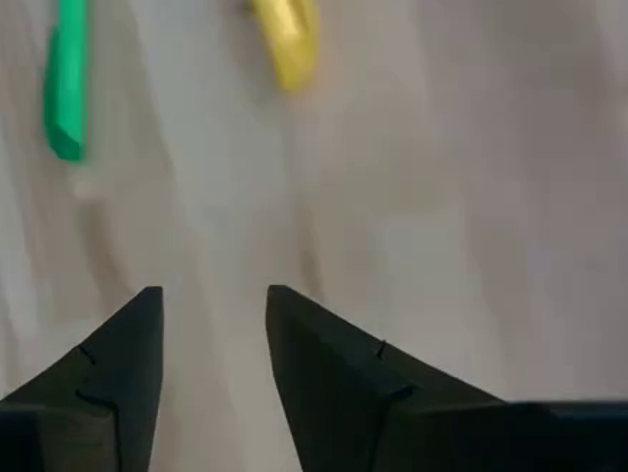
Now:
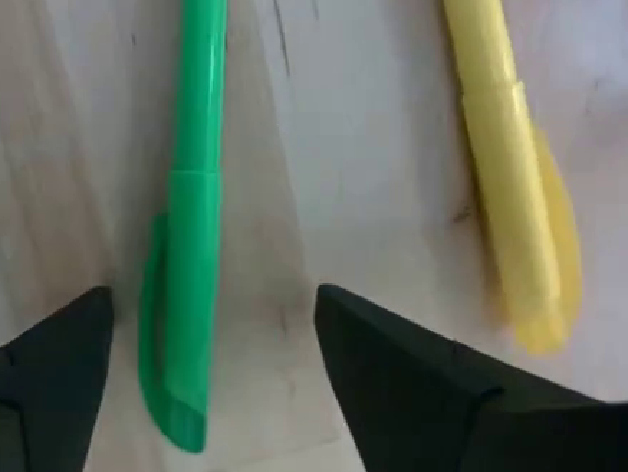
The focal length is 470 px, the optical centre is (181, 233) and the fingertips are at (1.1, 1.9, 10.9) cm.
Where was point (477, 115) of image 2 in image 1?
out of view
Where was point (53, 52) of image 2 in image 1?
out of view
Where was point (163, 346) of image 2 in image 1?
[56, 97]
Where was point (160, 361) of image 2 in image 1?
[54, 107]
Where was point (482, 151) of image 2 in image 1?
out of view
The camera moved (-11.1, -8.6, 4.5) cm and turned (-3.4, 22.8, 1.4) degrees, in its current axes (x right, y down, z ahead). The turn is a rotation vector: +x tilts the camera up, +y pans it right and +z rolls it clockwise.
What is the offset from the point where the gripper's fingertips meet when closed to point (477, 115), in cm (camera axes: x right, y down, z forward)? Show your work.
Match in image 1: out of view, so can't triangulate
Depth by eye: about 10.2 cm
Right of the camera = (x - centre x) * depth / focal length = (477 - 181) * 10.2 / 470 = 6.4 cm
Down from the camera = (y - centre y) * depth / focal length = (115 - 233) * 10.2 / 470 = -2.6 cm
From the fingertips = (right, down, depth) - fingertips = (6.4, -2.6, 10.2) - (1.1, 1.9, 10.9) = (5.3, -4.5, -0.7) cm
Is that point where the fingertips would close? no
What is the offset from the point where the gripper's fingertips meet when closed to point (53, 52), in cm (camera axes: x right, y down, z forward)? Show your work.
Match in image 1: out of view, so can't triangulate
Depth by eye: about 10.2 cm
Right of the camera = (x - centre x) * depth / focal length = (53 - 181) * 10.2 / 470 = -2.8 cm
Down from the camera = (y - centre y) * depth / focal length = (52 - 233) * 10.2 / 470 = -3.9 cm
From the fingertips = (right, down, depth) - fingertips = (-2.8, -3.9, 10.2) - (1.1, 1.9, 10.9) = (-3.9, -5.8, -0.7) cm
Is that point where the fingertips would close? no
